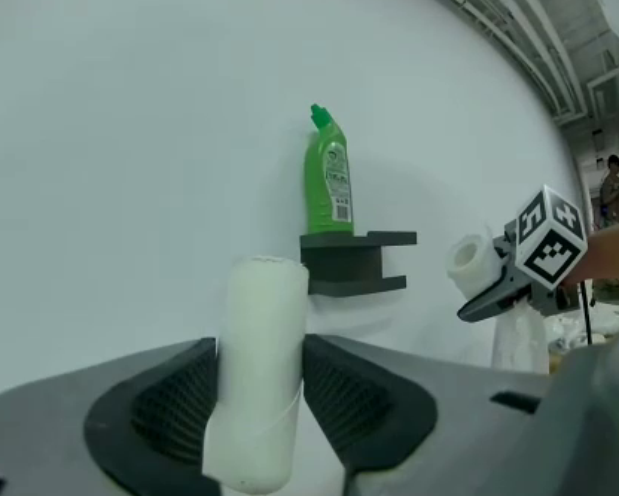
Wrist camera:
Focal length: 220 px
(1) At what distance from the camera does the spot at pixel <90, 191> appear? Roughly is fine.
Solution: 229 mm
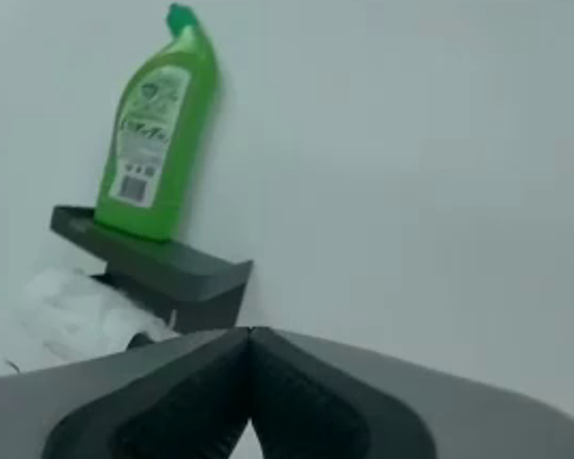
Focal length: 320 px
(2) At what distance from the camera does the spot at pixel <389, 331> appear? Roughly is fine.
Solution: 256 mm
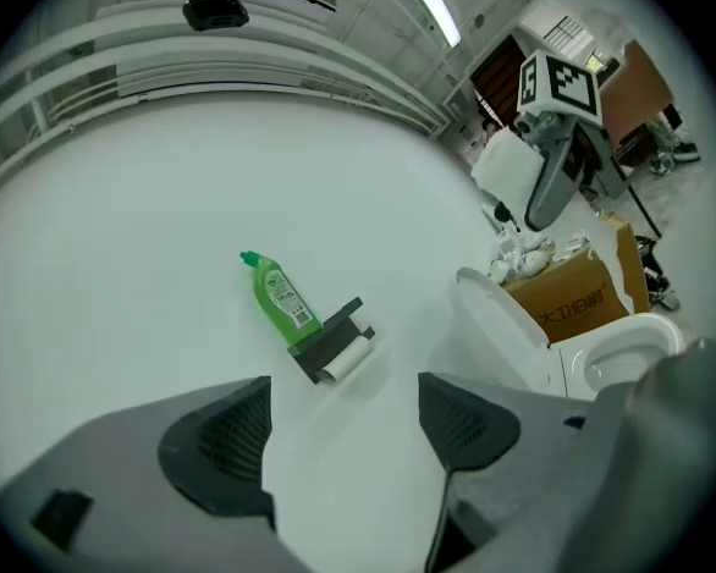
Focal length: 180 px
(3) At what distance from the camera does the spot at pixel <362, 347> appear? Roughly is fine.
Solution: 357 mm
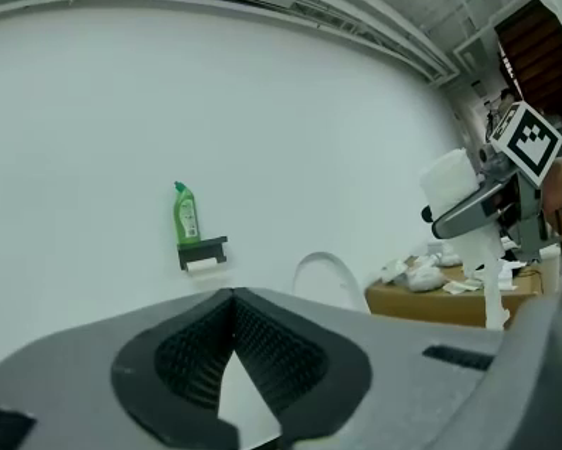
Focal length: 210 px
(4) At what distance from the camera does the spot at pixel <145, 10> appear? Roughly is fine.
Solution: 664 mm
